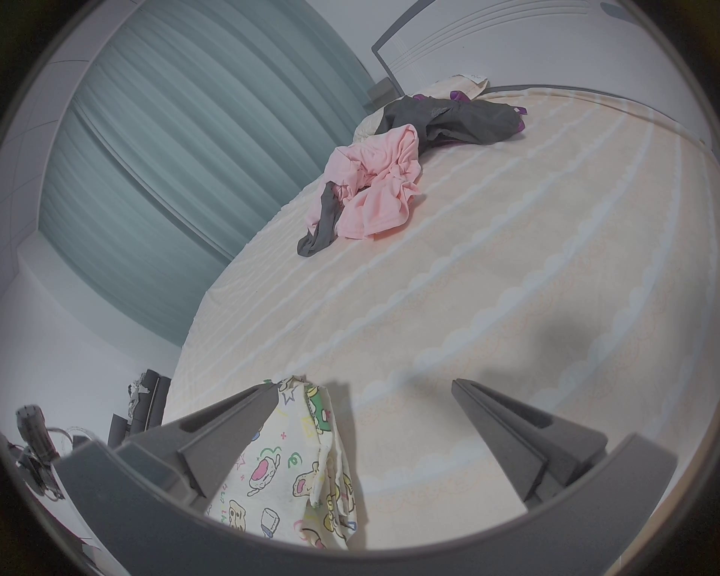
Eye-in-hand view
depth at the spot at (353, 186) = 35.2 centimetres.
camera distance difference the spot at (497, 149) vs the spot at (409, 288) = 4.1 centimetres.
Distance (the spot at (368, 222), the spot at (497, 149)) = 27.3 centimetres.
the spot at (479, 325) camera distance = 14.4 centimetres.
camera range to the spot at (333, 180) = 35.9 centimetres.
the spot at (368, 222) distance to camera = 28.3 centimetres.
